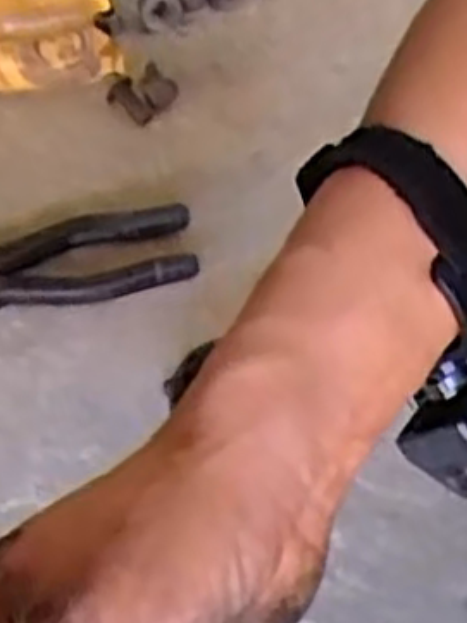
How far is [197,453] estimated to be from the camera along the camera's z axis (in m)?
0.28

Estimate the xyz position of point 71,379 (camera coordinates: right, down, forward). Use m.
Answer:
(-0.092, 0.039, 0.637)

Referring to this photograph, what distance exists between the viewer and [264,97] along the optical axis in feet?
2.47

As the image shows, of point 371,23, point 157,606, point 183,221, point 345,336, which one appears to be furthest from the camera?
point 371,23

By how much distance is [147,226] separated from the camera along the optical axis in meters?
0.68

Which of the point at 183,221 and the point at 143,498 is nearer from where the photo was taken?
the point at 143,498

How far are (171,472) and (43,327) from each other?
1.276 ft

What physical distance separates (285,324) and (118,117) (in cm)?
47.1

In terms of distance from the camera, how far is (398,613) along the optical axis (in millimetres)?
564

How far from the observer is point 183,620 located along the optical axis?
257 mm

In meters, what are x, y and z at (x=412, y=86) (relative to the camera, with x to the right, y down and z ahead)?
(0.054, -0.067, 0.333)

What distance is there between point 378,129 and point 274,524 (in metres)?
0.12

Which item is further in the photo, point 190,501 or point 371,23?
point 371,23

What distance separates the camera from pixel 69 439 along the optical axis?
61.8cm

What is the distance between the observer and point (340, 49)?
765 millimetres

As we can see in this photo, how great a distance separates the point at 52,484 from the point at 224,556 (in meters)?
0.35

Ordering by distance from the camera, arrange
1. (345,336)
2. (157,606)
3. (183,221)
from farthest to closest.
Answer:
(183,221), (345,336), (157,606)

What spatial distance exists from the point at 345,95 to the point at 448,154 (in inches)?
16.83

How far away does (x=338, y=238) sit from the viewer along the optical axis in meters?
0.31

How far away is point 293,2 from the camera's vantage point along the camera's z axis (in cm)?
82.3

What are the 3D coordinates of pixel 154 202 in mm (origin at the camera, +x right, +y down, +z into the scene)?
(-50, -69, 709)

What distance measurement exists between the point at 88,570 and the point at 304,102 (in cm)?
52.5

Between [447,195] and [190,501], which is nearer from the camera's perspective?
[190,501]
